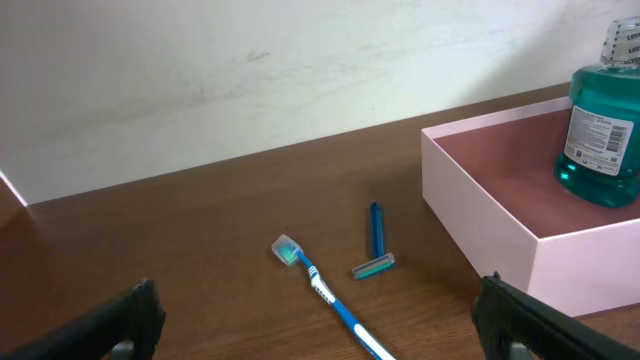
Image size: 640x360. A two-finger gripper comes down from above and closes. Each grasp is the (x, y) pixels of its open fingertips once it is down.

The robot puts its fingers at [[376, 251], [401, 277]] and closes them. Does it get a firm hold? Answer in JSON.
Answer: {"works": true}

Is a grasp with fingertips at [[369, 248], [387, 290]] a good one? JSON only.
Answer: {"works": true}

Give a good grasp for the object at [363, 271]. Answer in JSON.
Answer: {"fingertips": [[367, 255], [385, 284]]}

